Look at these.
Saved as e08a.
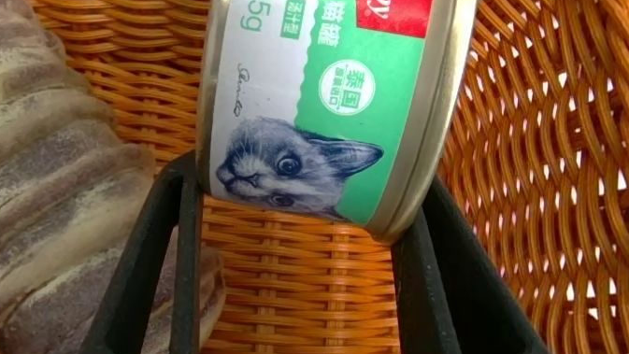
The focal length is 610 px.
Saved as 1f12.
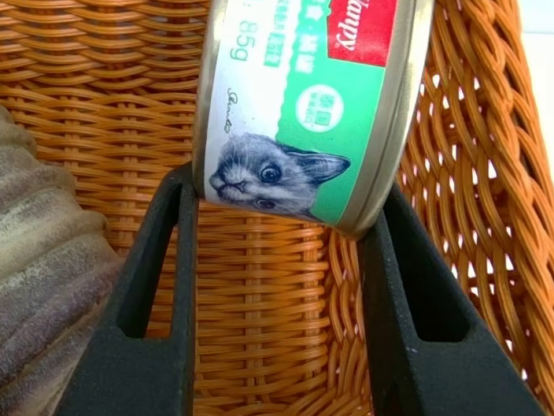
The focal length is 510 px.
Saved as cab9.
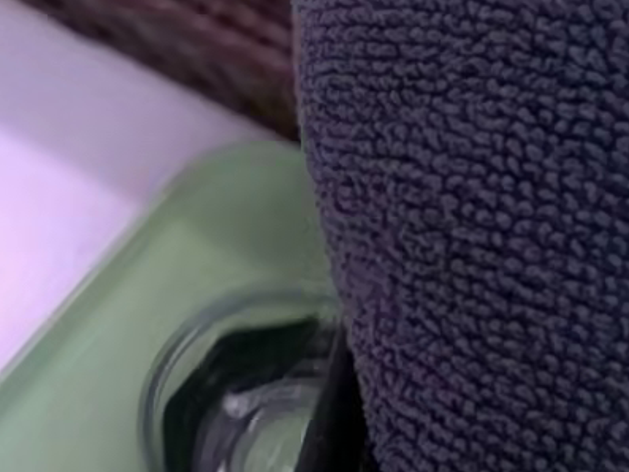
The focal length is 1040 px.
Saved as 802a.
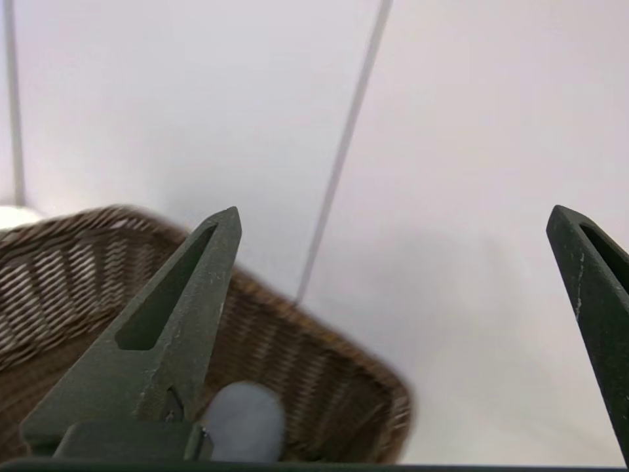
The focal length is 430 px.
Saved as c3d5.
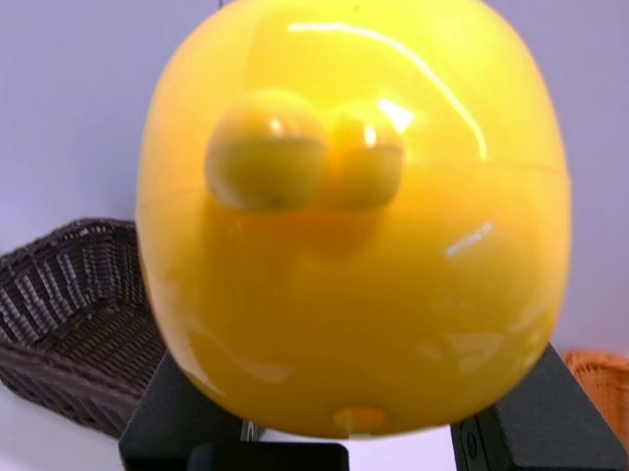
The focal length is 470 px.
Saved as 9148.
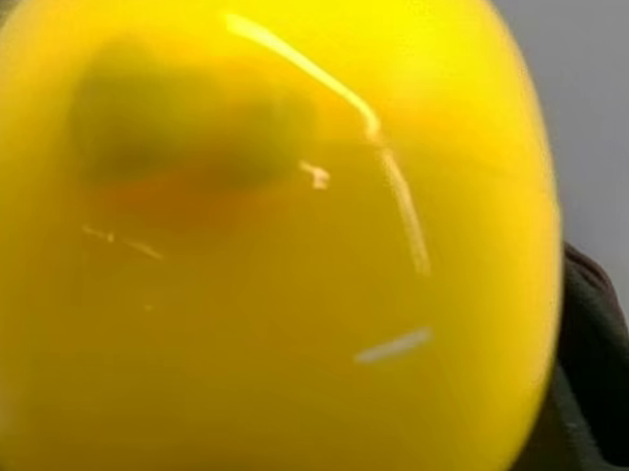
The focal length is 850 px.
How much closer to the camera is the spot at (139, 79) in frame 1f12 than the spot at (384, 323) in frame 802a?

85 mm

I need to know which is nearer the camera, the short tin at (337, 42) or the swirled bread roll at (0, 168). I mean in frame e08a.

The short tin

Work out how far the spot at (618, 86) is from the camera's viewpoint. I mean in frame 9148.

253 mm

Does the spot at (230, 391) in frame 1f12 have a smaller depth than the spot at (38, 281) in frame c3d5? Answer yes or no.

Yes

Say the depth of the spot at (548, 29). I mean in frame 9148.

253 mm

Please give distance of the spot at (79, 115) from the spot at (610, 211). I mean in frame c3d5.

490 mm

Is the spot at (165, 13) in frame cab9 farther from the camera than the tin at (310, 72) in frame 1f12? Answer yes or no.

Yes

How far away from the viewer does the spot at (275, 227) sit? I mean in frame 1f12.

207 mm

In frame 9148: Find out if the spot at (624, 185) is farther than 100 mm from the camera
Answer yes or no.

Yes

